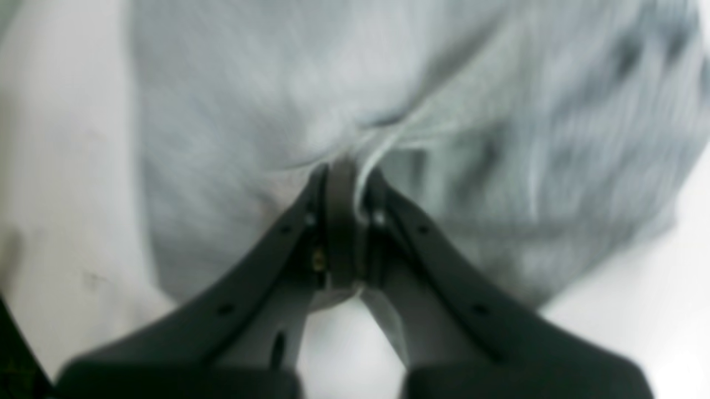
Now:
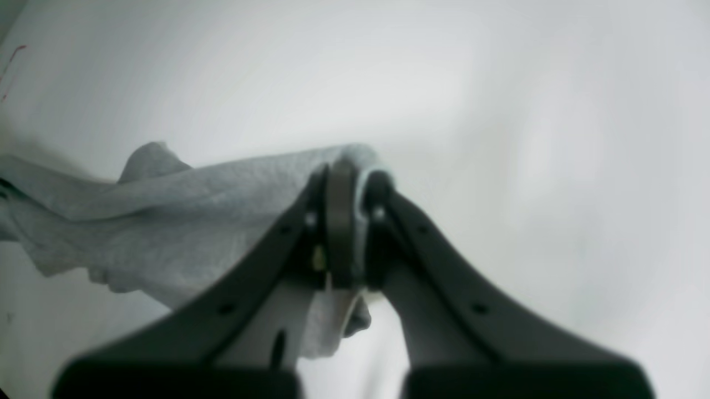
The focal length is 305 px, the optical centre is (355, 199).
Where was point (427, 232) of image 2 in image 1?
on the gripper
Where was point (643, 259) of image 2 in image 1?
out of view
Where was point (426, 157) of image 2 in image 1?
out of view
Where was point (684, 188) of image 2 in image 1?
out of view
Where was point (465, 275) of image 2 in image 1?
on the gripper
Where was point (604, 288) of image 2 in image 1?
out of view
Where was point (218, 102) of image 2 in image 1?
out of view
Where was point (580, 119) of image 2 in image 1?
out of view
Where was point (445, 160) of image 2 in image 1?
out of view
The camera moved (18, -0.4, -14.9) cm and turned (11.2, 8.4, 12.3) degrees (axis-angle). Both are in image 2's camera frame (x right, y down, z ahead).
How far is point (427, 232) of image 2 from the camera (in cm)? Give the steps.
Match in image 1: it moves with the camera, so can't triangulate
Depth: about 8.3 cm
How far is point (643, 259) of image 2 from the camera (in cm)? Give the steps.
Match in image 1: out of view, so can't triangulate
Depth: about 20.6 cm
